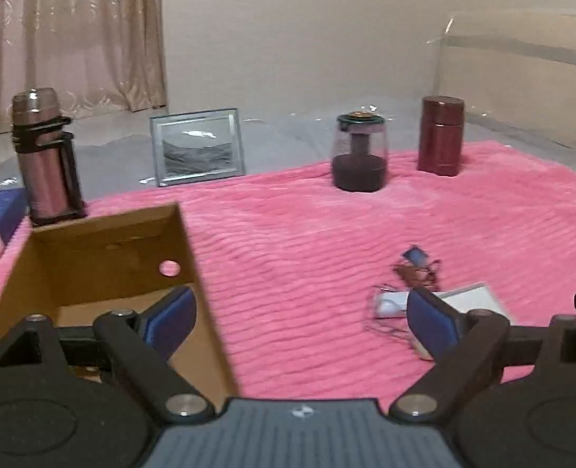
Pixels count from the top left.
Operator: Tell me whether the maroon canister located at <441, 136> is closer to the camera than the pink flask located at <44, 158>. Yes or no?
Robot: no
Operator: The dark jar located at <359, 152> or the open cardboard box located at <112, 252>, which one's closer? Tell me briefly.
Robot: The open cardboard box, I think.
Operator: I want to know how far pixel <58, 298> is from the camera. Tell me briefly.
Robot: I'd say 48.7 cm.
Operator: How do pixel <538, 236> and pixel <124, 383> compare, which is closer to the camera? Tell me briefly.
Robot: It's pixel <124, 383>.
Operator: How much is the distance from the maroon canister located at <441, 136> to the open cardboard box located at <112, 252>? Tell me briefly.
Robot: Around 75.4 cm.
